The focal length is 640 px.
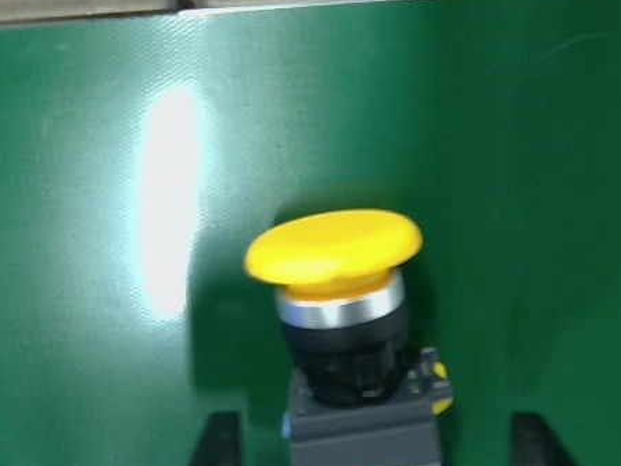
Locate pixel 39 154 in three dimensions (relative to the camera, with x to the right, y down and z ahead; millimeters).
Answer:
(-68, -20, 164)

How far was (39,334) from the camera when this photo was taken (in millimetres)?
175

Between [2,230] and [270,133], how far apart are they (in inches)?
2.91

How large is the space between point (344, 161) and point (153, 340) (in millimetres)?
70

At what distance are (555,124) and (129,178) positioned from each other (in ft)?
0.36

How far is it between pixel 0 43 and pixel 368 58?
90 millimetres

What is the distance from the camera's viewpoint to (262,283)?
171 millimetres

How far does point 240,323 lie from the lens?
0.17 metres

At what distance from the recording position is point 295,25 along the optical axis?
0.511 feet

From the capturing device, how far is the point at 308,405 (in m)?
0.15

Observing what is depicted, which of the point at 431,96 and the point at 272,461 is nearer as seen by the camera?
the point at 431,96

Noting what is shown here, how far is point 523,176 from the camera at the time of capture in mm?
164

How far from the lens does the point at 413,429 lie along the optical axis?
0.495 feet

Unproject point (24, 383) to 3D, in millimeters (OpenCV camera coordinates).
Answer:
(-78, 41, 180)

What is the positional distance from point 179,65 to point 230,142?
2.2 cm

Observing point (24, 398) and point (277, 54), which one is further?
point (24, 398)

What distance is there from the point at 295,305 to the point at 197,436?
0.06 metres

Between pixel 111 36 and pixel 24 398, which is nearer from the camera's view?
pixel 111 36

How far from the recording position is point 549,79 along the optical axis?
158mm

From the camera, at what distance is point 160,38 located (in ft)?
0.52

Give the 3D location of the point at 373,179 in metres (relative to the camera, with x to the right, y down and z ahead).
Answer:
(0.016, -0.014, 0.166)
